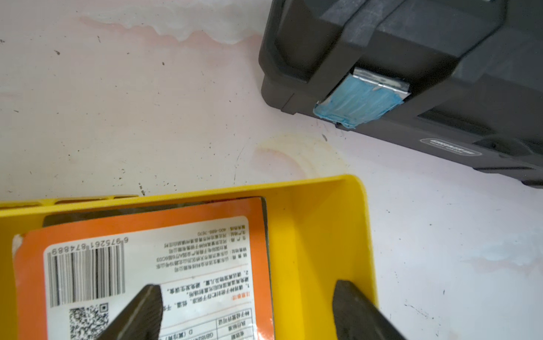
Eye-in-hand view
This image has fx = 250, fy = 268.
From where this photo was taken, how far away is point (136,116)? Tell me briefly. I'd estimate 27.2 cm.
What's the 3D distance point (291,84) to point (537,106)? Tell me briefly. My estimate is 15.9 cm.
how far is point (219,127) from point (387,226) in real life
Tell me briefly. 22.8 cm
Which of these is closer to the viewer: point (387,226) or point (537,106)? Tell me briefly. Point (537,106).
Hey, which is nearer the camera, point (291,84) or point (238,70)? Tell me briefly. Point (291,84) is in front.
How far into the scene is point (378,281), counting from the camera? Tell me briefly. Approximately 31.2 cm.
